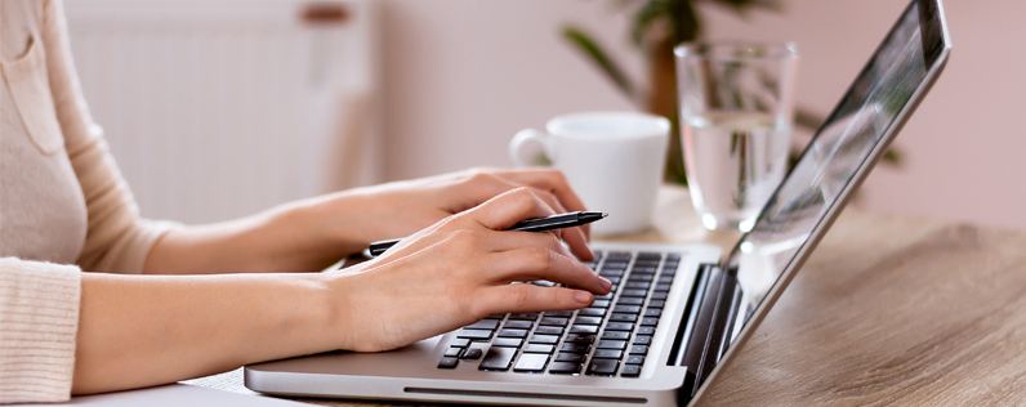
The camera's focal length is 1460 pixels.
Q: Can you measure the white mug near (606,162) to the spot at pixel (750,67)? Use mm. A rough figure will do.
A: 125
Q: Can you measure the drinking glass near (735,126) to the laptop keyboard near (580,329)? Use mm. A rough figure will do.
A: 319
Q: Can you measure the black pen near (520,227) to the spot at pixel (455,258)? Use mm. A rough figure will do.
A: 49
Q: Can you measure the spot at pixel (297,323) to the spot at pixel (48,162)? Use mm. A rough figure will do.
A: 249
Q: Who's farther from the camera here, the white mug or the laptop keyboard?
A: white mug
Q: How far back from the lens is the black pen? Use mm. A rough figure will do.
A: 807
